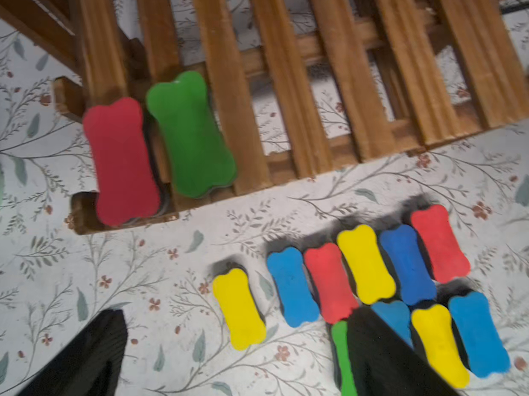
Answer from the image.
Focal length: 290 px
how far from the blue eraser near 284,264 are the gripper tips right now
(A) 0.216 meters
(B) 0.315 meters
A
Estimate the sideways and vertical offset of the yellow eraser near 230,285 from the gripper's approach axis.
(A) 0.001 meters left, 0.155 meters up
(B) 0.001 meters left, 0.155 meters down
B
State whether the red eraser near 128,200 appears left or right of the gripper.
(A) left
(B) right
A
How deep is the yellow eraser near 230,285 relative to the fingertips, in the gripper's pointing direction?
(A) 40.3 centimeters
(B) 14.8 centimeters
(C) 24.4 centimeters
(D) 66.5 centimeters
B
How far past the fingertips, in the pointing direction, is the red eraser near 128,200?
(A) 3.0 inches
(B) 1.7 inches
A
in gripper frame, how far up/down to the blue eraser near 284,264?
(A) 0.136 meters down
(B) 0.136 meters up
A
